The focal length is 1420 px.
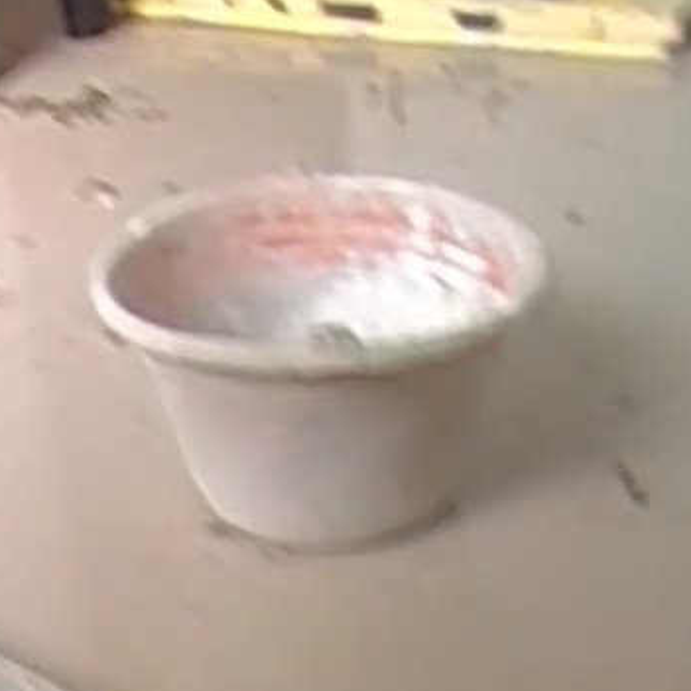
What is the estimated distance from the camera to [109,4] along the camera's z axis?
1.91 m

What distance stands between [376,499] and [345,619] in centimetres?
8.0

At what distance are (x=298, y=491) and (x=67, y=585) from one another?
0.15 meters

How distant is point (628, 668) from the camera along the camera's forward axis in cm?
74.4

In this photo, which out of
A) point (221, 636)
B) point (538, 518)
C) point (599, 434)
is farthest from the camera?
point (599, 434)

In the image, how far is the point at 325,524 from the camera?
0.84m

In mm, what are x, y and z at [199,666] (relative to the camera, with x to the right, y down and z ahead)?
(-80, 176, 766)

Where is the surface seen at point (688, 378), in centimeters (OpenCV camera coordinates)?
(24.8, 2.6, 106.3)

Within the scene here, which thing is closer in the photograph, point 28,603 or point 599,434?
point 28,603

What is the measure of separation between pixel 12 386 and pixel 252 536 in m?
0.29

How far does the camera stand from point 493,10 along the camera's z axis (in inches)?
69.24

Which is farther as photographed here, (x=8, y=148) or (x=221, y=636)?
(x=8, y=148)

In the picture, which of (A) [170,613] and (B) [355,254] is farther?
(B) [355,254]

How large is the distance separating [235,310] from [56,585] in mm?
225

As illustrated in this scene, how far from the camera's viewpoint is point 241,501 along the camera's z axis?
841mm

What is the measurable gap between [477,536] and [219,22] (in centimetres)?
121.4

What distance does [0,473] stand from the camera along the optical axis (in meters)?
0.95

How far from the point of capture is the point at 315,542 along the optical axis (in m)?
0.84

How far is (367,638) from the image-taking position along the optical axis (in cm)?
76.3

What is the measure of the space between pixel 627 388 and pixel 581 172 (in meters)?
0.39

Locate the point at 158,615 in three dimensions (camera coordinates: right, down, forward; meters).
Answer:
(-0.108, 0.156, 0.806)

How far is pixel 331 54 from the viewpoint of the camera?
184.7cm

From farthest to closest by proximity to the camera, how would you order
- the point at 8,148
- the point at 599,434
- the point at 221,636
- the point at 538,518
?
the point at 8,148 → the point at 599,434 → the point at 538,518 → the point at 221,636
